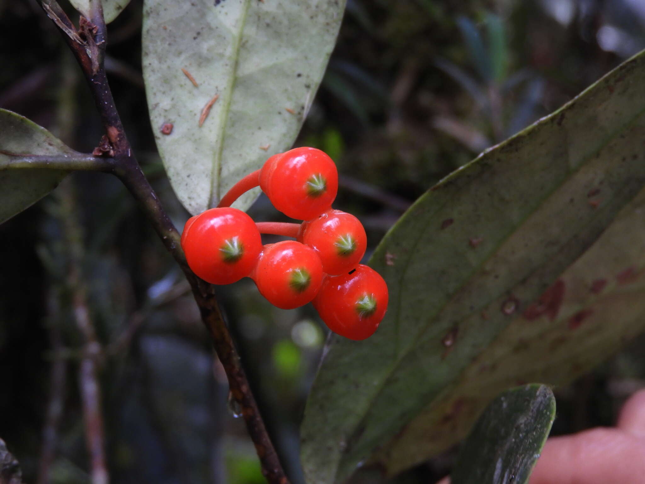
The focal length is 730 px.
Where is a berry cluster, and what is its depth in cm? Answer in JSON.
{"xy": [299, 257], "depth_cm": 8.5}
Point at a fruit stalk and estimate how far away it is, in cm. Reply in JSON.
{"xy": [278, 228], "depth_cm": 9.2}
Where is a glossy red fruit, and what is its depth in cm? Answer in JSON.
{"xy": [221, 244], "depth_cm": 8.4}
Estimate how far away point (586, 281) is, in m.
0.13
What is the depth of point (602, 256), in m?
0.13
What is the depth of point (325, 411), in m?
0.12
